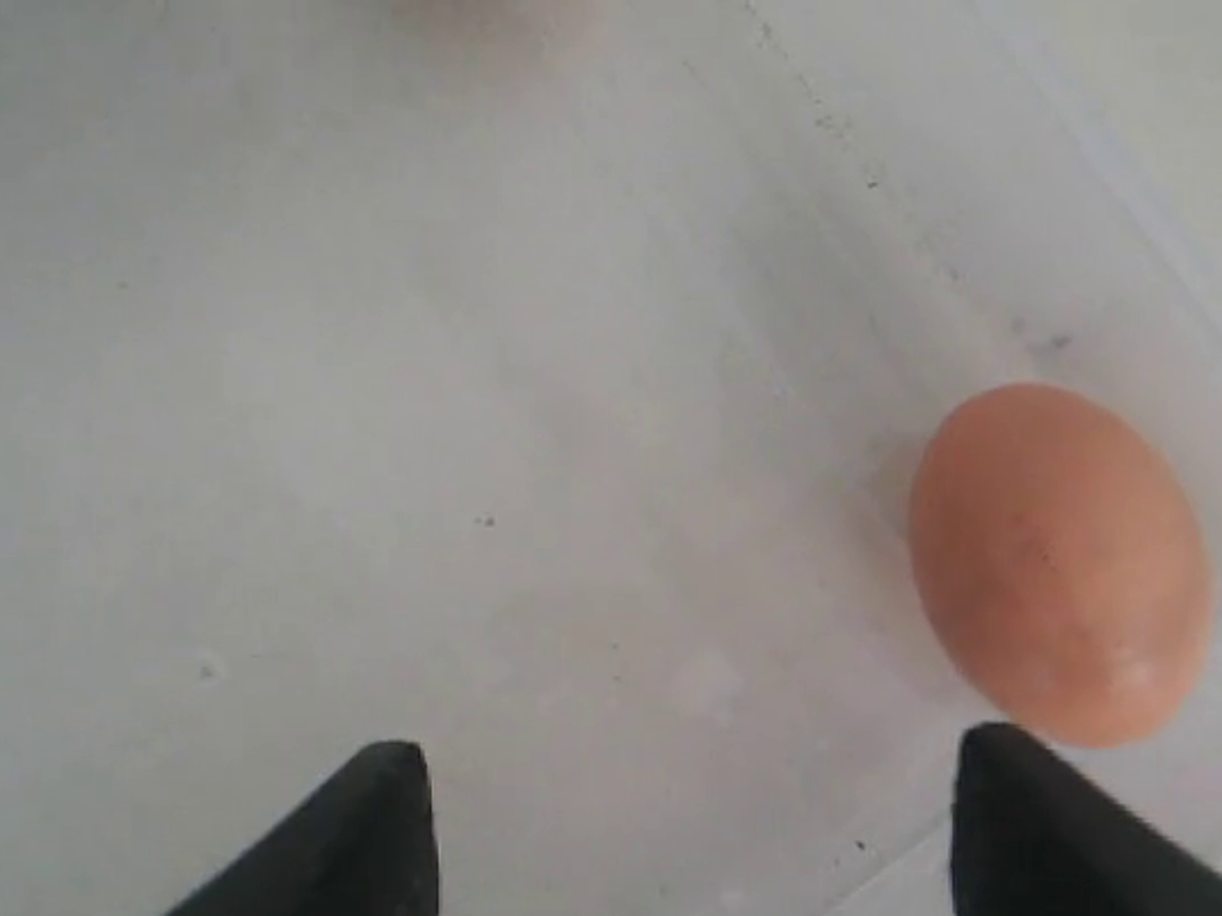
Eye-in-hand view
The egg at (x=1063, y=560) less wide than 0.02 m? nope
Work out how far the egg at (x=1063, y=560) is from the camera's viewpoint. approximately 165 mm
